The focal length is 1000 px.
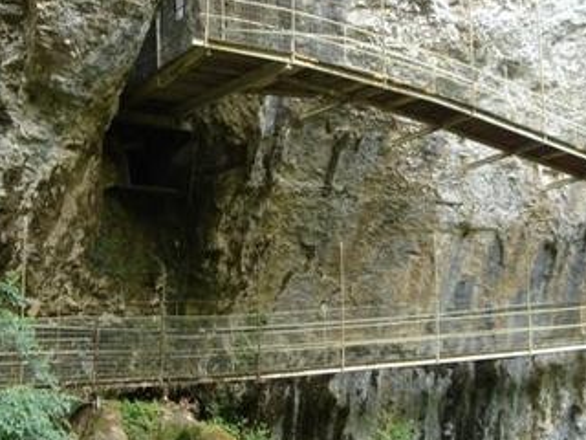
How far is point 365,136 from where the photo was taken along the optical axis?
53.4ft

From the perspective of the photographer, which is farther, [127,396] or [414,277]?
[414,277]

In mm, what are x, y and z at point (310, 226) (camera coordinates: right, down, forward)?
(272, 102, 16074)

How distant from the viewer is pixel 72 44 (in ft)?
38.2

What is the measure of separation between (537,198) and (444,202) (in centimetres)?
186

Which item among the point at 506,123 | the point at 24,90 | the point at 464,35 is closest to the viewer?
the point at 24,90

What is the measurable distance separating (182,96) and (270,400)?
4.87 m

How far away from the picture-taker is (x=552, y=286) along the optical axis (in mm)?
17650

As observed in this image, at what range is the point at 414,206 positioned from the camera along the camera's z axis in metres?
16.6

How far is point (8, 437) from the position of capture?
30.8 ft

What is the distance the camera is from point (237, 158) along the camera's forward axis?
602 inches

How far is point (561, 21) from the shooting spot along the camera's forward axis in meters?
18.5

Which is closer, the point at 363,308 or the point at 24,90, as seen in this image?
the point at 24,90

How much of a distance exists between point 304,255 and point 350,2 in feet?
13.7

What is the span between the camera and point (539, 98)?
51.5 feet

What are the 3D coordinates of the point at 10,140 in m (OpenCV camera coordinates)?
(-3.46, -0.98, 11.95)

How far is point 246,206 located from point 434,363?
370cm

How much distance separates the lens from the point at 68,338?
1206 cm

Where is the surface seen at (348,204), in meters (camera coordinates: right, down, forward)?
(0.90, -0.25, 16.26)

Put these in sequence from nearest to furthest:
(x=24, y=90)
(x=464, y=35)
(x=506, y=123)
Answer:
(x=24, y=90) < (x=506, y=123) < (x=464, y=35)

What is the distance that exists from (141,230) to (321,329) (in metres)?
3.13

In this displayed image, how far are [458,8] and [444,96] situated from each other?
172 inches
